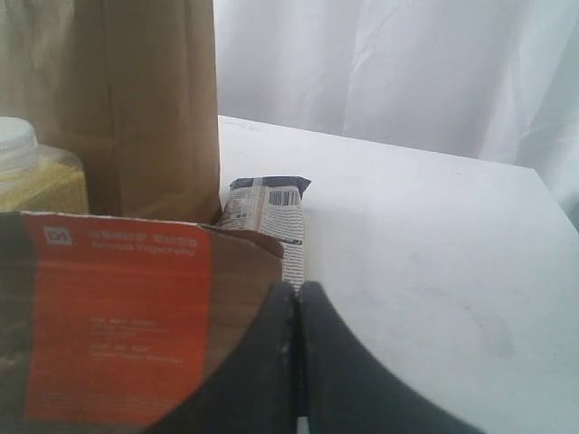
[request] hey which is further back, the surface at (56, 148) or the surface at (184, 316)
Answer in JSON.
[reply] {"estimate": "surface at (56, 148)"}
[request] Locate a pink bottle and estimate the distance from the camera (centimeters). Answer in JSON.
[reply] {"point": null, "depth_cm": null}
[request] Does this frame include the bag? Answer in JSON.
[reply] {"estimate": true}
